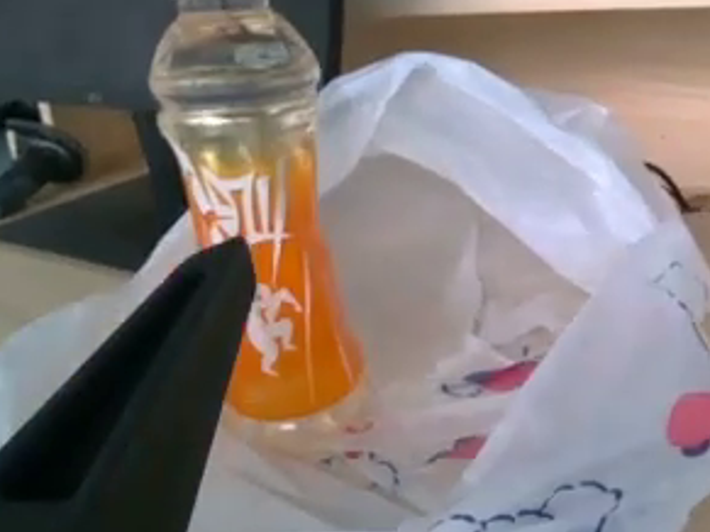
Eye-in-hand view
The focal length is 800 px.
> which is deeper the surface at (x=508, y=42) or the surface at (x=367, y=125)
The surface at (x=508, y=42), I'd say.
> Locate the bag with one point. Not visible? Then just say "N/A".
(x=540, y=416)
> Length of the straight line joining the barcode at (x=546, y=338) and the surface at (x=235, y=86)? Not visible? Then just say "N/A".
N/A
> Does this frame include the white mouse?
no
